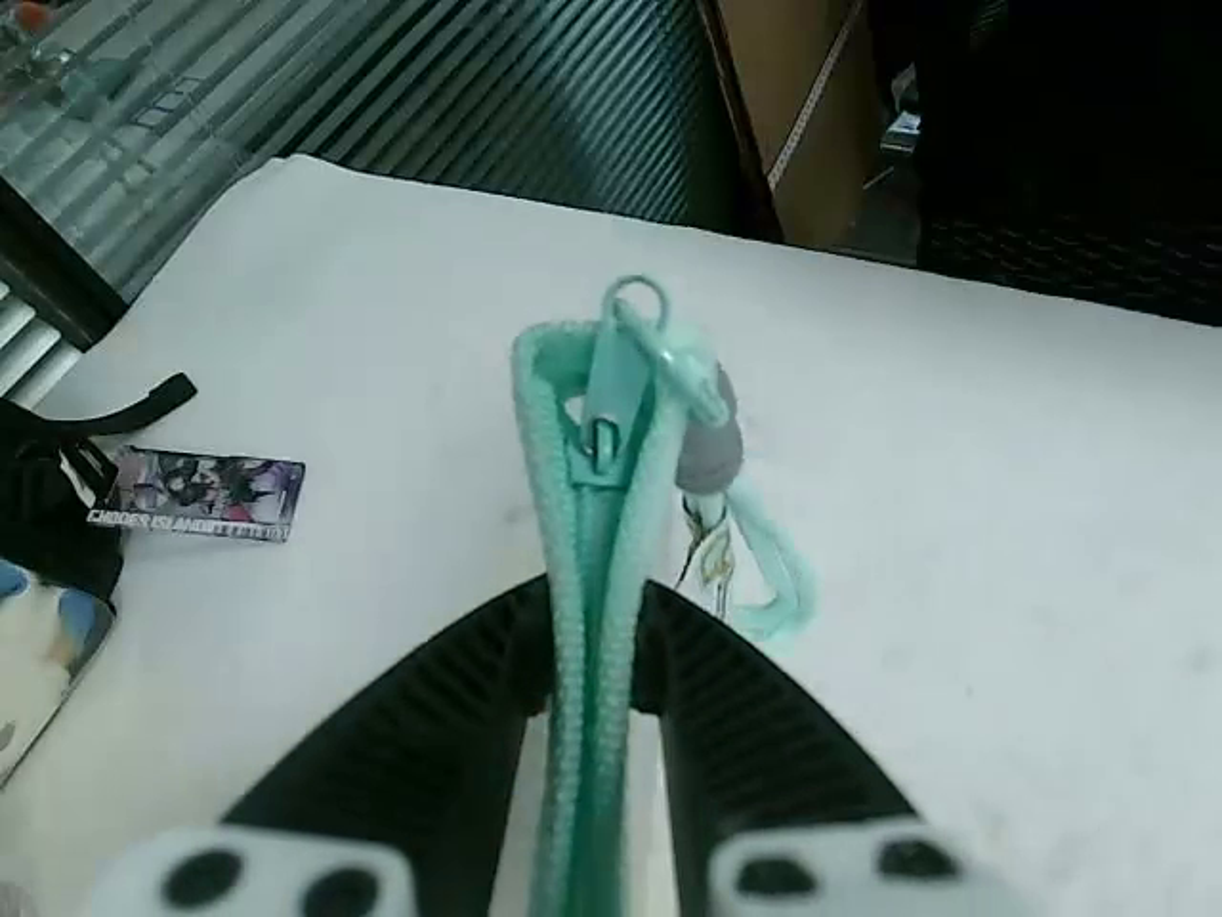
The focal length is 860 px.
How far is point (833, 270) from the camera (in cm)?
47.1
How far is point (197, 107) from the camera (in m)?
0.632
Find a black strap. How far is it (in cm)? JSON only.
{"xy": [105, 426], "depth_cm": 53.6}
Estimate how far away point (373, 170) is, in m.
0.770
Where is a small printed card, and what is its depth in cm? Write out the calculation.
Position in the image: (201, 493)
Opposite edges: (116, 486), (296, 502)
Size in the image = √((296 - 116)² + (502 - 486)²) = 181 px
Actual size ≈ 9.3 cm
Depth = focal length · actual size / size in the image = 860 · 9.3 / 181 = 44.2 cm
